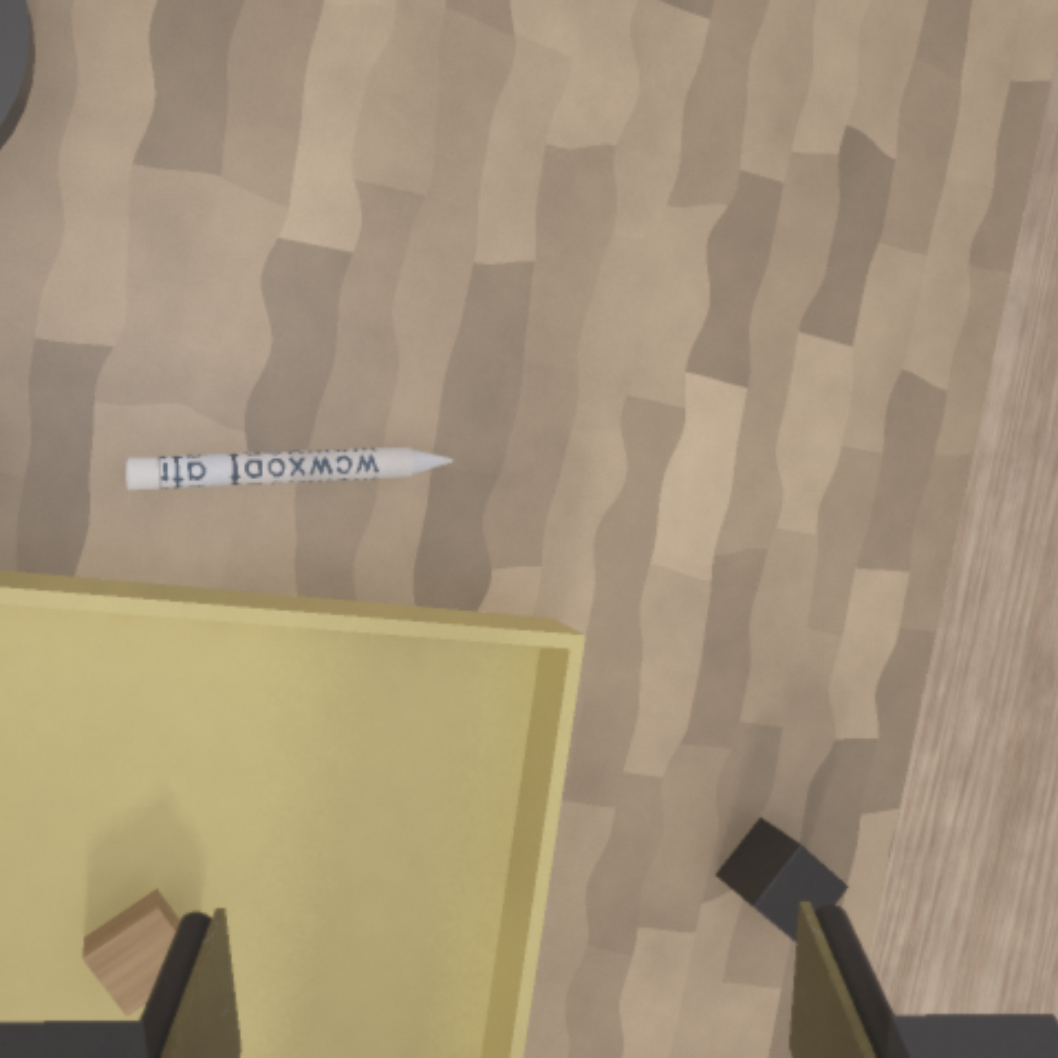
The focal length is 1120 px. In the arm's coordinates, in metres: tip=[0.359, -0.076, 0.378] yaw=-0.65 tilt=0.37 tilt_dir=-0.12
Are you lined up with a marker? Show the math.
Marker: at (276, 468)
Spot straight below the gripper: (241, 558)
Gap right in the image ≈ 0.014 m
Gap up in the image ≈ 0.034 m
Image right, in the arm's axes = (cos(yaw), sin(yaw)) = (cos(-0.65), sin(-0.65)) = (0.796, -0.605)
Image up, in the arm's axes = (-sin(yaw), cos(yaw)) = (0.605, 0.796)
Move = gap right × image right + gap up × image up = 0.014 × (0.796, -0.605) + 0.034 × (0.605, 0.796) = (0.032, 0.019) m
Goal = tip + move = (0.359, -0.076) + (0.032, 0.019) = (0.391, -0.057) m
Length of the move = √(0.032² + 0.019²) = 0.037 m
Lined up (within 0.02 m)? 0.037 ≥ 0.02, so no
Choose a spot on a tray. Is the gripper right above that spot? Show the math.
Tray: at (137, 781)
Spot straight below the gripper: (241, 558)
Gap right in the image ≈ -0.042 m
Gap up in the image ≈ -0.081 m
Image right, in the arm's axes = (cos(yaw), sin(yaw)) = (cos(-0.65), sin(-0.65)) = (0.796, -0.605)
Image up, in the arm's axes = (-sin(yaw), cos(yaw)) = (0.605, 0.796)
Move = gap right × image right + gap up × image up = -0.042 × (0.796, -0.605) + (-0.081) × (0.605, 0.796) = (-0.082, -0.039) m
Goal = tip + move = (0.359, -0.076) + (-0.082, -0.039) = (0.277, -0.115) m
Length of the move = √((-0.082)² + (-0.039)²) = 0.091 m
Lined up (within 0.02 m)? 0.091 ≥ 0.02, so no
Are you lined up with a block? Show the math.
Block: at (131, 951)
Spot straight below the gripper: (241, 558)
Gap right in the image ≈ -0.049 m
Gap up in the image ≈ -0.139 m
Image right, in the arm's axes = (cos(yaw), sin(yaw)) = (cos(-0.65), sin(-0.65)) = (0.796, -0.605)
Image up, in the arm's axes = (-sin(yaw), cos(yaw)) = (0.605, 0.796)
Move = gap right × image right + gap up × image up = -0.049 × (0.796, -0.605) + (-0.139) × (0.605, 0.796) = (-0.123, -0.081) m
Goal = tip + move = (0.359, -0.076) + (-0.123, -0.081) = (0.236, -0.157) m
Length of the move = √((-0.123)² + (-0.081)²) = 0.147 m
Lined up (within 0.02 m)? 0.147 ≥ 0.02, so no
